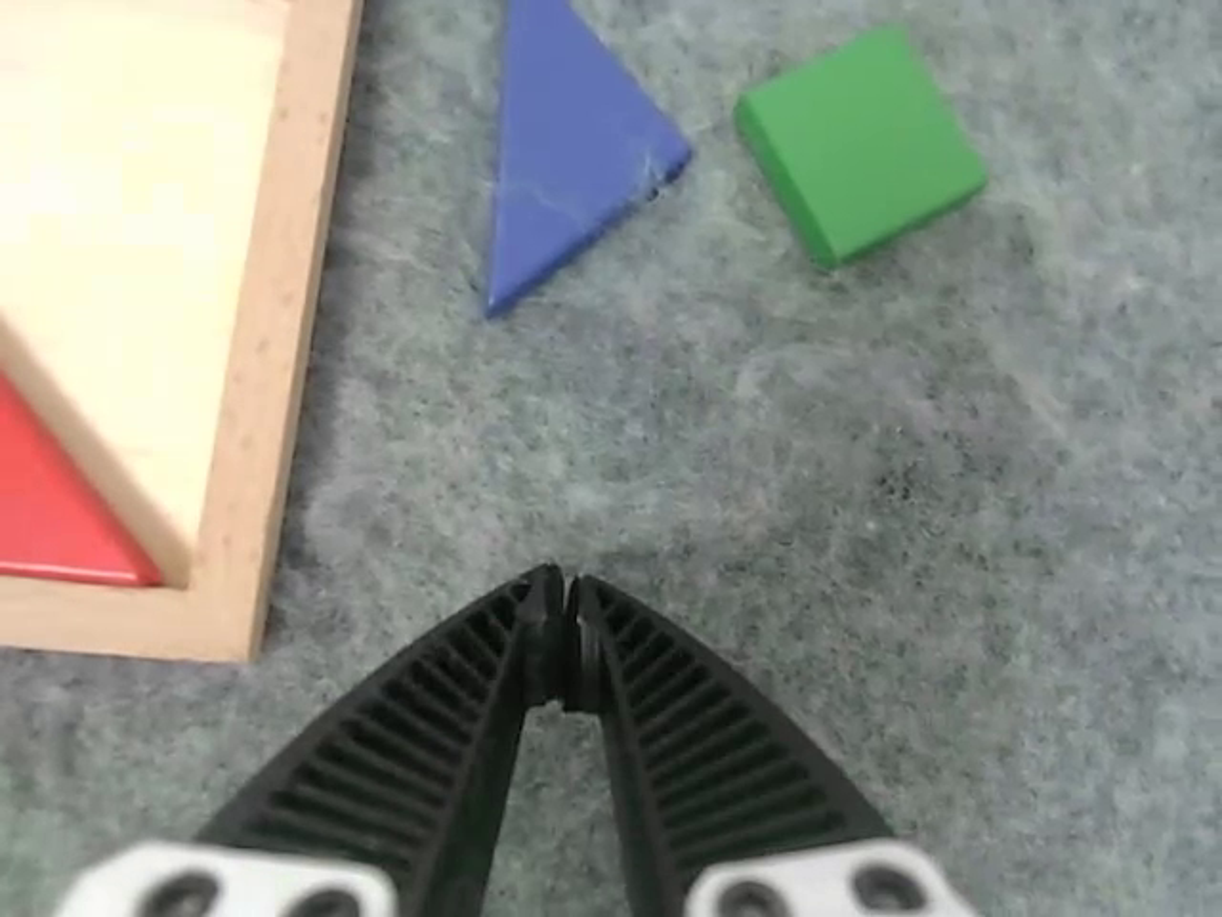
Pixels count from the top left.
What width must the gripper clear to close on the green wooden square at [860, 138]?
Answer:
38 mm
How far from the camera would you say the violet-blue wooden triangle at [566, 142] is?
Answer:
156 mm
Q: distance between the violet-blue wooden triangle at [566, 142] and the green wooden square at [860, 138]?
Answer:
56 mm
